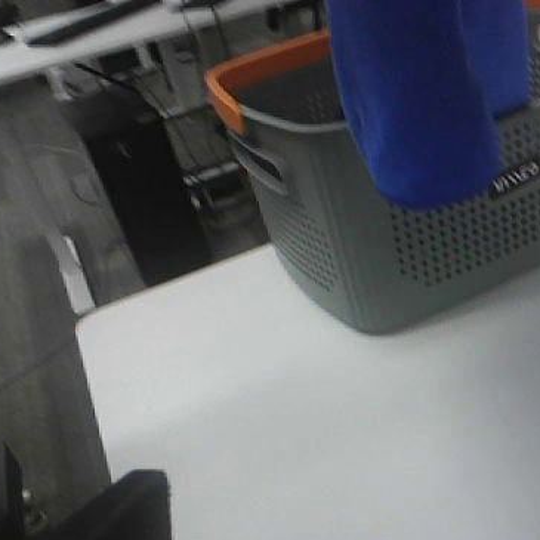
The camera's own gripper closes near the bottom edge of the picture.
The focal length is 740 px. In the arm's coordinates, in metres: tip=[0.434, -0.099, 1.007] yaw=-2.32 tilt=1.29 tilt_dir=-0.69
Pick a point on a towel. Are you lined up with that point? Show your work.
Towel: at (419, 89)
Going straight down, the gripper lands: below the image
Error right in the image ≈ 0.019 m
Error up in the image ≈ 0.260 m
Image right, in the arm's axes = (cos(yaw), sin(yaw)) = (cos(-2.32), sin(-2.32)) = (-0.681, -0.732)
Image up, in the arm's axes = (-sin(yaw), cos(yaw)) = (0.732, -0.681)
Move = error right × image right + error up × image up = 0.019 × (-0.681, -0.732) + 0.260 × (0.732, -0.681) = (0.177, -0.191) m
New position = tip + move = (0.434, -0.099) + (0.177, -0.191) = (0.611, -0.290) m
Length of the move = √(0.177² + (-0.191)²) = 0.260 m
Lined up (within 0.02 m)? 0.260 ≥ 0.02, so no
